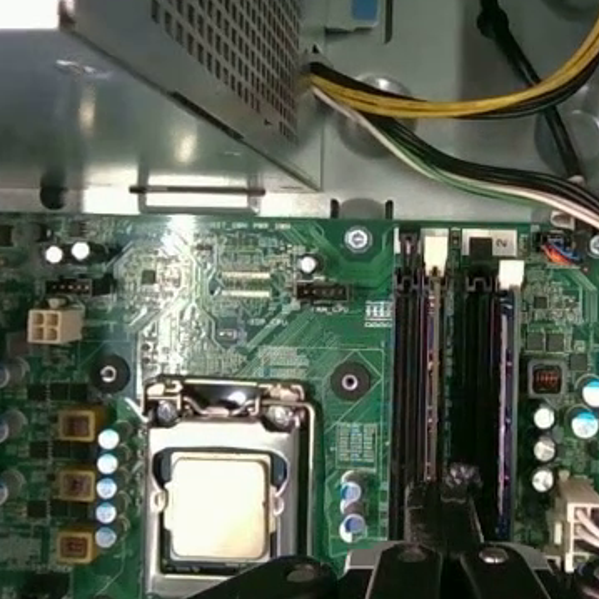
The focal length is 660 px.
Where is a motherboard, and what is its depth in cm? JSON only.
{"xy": [127, 409], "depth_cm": 20.3}
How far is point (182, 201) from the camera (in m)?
0.208
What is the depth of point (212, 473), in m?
0.196
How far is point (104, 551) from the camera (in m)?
0.201
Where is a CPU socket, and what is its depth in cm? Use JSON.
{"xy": [231, 442], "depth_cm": 19.7}
